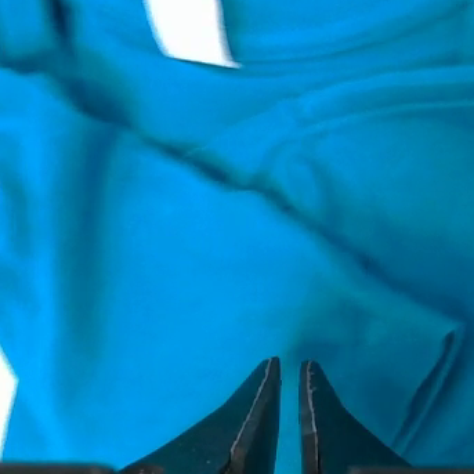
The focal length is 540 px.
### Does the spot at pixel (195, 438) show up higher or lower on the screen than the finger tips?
lower

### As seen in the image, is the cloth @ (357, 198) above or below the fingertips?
above

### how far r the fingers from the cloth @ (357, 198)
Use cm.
about 5.0 centimetres

